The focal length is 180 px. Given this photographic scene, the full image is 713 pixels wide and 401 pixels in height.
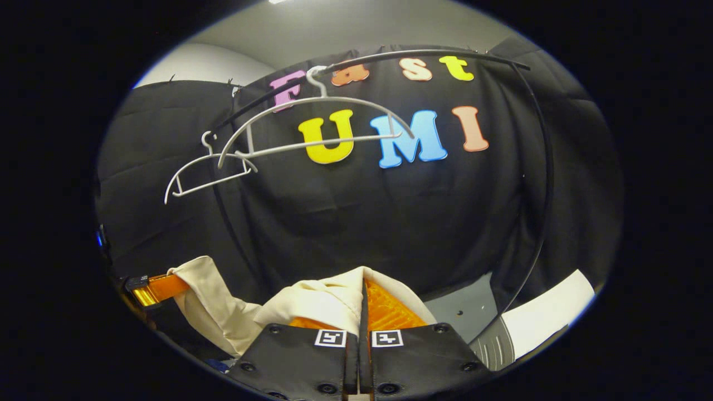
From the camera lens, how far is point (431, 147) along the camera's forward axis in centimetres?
79.6

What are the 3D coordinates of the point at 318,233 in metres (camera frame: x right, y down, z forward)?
(-0.222, 0.179, 0.965)

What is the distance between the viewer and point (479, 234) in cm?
93.5

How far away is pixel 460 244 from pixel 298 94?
142.7 cm

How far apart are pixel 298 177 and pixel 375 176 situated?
1.313 feet

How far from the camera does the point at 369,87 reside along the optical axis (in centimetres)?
75.9

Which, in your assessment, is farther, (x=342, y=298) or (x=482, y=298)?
(x=482, y=298)

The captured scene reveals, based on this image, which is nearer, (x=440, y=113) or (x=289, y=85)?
(x=289, y=85)

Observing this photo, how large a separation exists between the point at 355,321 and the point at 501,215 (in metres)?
1.17

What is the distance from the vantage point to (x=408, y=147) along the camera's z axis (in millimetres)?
810

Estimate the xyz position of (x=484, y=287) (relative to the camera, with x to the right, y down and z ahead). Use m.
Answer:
(0.982, 0.726, 0.984)

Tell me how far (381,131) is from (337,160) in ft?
0.90

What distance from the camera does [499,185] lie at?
793mm

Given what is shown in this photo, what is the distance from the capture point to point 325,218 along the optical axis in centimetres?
94.1

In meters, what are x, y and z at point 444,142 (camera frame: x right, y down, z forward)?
(0.444, -0.360, 0.786)

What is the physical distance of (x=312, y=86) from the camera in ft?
2.59

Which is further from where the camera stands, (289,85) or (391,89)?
(391,89)

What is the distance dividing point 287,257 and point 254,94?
125.7 centimetres

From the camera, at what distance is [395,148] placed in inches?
32.36

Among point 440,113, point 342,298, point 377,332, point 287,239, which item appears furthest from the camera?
point 287,239

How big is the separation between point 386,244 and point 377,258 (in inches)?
4.53

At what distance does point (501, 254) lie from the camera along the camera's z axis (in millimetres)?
936

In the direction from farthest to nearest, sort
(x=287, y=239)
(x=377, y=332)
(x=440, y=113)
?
(x=287, y=239) > (x=440, y=113) > (x=377, y=332)
